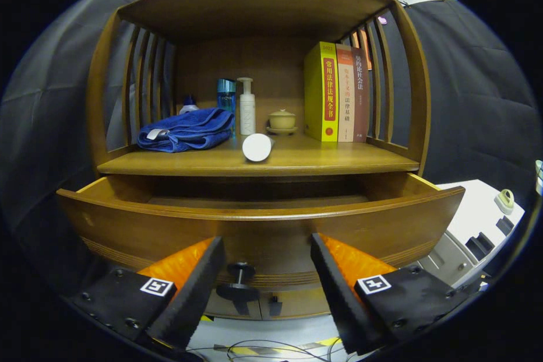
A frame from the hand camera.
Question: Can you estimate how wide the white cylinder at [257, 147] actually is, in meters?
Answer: Around 0.036 m.

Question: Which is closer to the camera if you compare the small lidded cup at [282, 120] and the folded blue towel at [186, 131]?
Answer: The folded blue towel.

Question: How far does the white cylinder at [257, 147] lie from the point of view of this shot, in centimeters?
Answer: Around 23.1 cm.

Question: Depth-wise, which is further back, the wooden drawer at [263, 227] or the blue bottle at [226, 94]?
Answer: The blue bottle.

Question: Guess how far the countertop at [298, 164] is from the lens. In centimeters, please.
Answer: Around 23.4 cm.

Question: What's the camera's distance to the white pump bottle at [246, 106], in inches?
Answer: Around 19.4 in.

